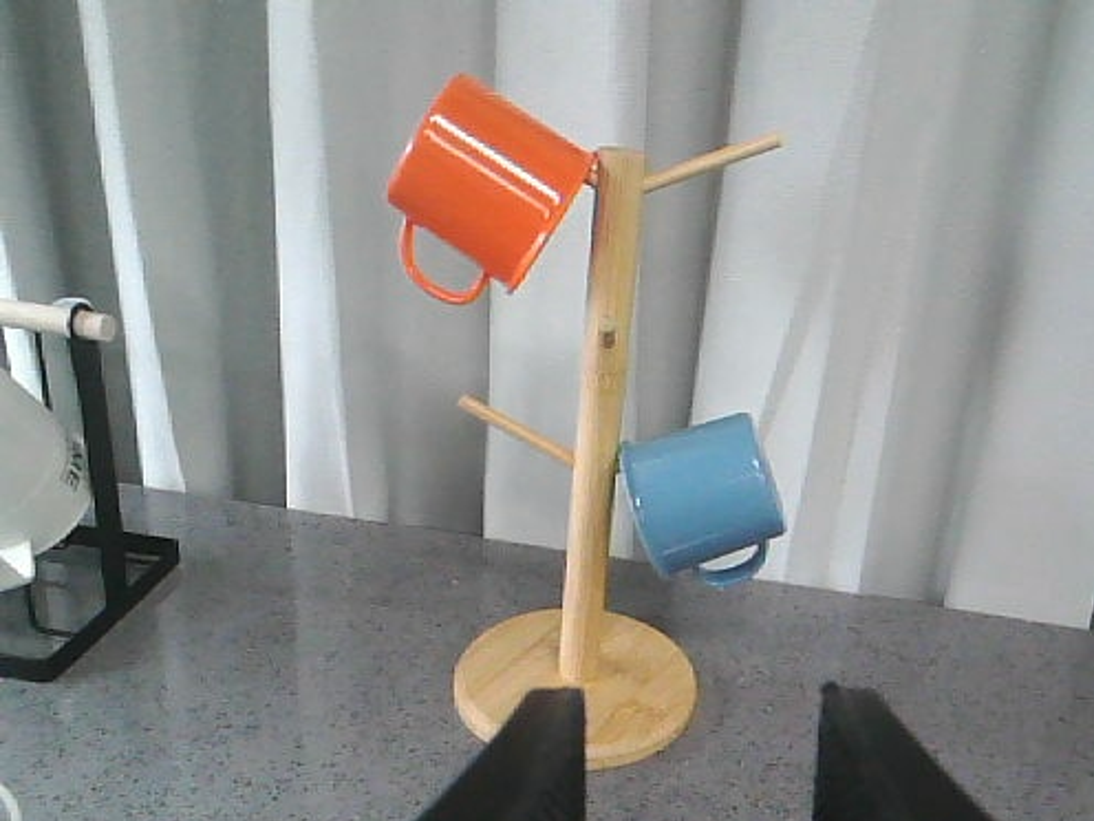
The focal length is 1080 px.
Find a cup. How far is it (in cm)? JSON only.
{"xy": [702, 495], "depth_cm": 52.6}
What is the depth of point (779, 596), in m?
0.720
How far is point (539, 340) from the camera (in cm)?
67.1
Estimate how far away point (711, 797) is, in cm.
54.2
